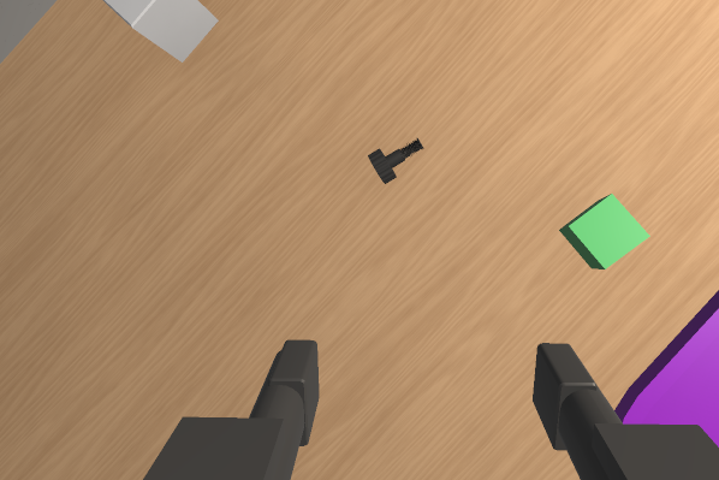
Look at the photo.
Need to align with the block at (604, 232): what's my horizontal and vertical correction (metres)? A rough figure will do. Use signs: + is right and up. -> [+0.09, +0.01]
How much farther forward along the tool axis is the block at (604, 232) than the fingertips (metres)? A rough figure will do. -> 0.09
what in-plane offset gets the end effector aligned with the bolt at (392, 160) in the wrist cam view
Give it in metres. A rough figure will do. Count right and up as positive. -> [-0.01, +0.04]
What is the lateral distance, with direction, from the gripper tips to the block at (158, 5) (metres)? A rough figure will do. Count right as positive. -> -0.14
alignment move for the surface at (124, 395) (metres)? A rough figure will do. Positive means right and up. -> [-0.17, -0.10]
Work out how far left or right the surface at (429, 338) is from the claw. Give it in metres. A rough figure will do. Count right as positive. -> +0.01
